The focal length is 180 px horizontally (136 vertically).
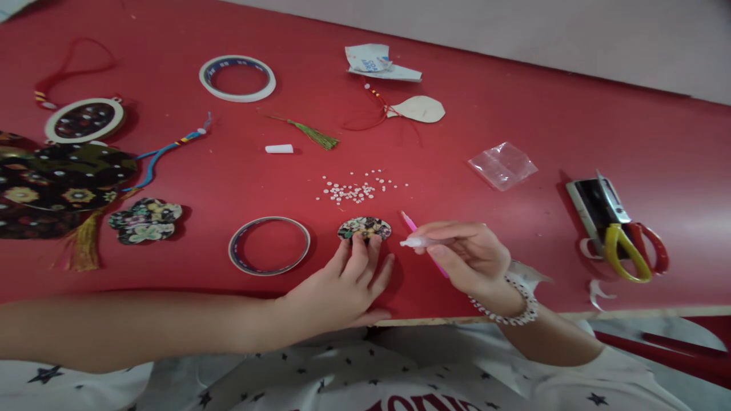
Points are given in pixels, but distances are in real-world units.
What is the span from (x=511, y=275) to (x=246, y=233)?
0.351 meters

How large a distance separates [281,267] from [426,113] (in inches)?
14.06

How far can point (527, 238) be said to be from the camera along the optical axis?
10.64 inches

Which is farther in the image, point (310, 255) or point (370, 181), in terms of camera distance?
point (370, 181)

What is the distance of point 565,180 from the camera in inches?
12.30

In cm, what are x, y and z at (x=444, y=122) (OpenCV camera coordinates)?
(14.1, -17.6, 29.1)

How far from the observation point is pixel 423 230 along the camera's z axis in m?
0.168

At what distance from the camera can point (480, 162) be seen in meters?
0.283

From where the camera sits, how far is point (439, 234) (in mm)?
153

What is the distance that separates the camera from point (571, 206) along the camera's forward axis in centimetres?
30.0

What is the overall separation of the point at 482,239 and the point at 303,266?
0.190 meters

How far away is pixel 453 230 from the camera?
15.3cm

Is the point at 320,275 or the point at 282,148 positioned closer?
the point at 320,275

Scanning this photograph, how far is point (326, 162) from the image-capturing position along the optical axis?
24.2 centimetres

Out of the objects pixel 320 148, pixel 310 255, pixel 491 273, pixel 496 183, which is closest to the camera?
pixel 491 273

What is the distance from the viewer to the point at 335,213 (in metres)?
0.230

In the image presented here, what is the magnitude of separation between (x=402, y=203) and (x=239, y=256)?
21.6cm

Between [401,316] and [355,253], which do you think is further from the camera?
[401,316]

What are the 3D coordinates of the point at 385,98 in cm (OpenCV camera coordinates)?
(4.3, -21.7, 27.7)

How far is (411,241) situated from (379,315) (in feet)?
0.422

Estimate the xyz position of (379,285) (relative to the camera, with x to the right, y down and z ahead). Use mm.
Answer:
(23, 111, 187)

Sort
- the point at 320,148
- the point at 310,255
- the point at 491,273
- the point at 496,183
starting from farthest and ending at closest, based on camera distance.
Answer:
the point at 496,183
the point at 320,148
the point at 310,255
the point at 491,273

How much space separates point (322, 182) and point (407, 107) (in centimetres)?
20.9
